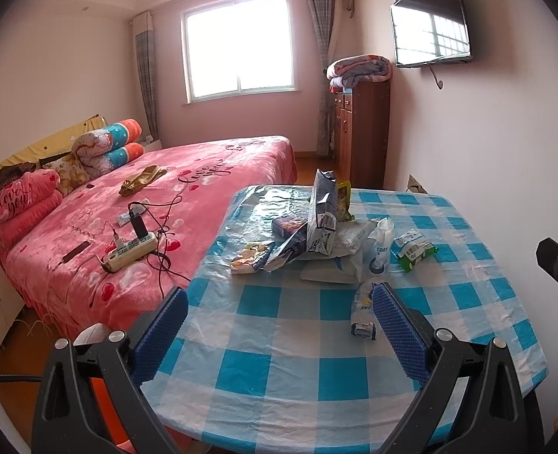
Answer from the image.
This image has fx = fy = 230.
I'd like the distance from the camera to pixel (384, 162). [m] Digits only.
1.67
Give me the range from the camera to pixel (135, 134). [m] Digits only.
1.81
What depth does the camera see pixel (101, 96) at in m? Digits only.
1.77
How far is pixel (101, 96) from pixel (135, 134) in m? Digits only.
0.94
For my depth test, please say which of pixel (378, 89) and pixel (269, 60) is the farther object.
pixel (269, 60)
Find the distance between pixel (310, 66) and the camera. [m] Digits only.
2.16
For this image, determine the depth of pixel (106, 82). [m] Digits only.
1.77
